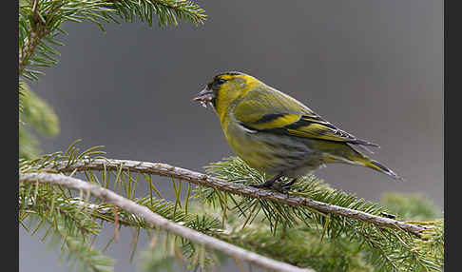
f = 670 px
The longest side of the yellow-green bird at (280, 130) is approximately 12.5 centimetres.
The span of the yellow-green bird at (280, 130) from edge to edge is 5.5 centimetres.
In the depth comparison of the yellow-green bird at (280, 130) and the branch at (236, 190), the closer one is the branch.
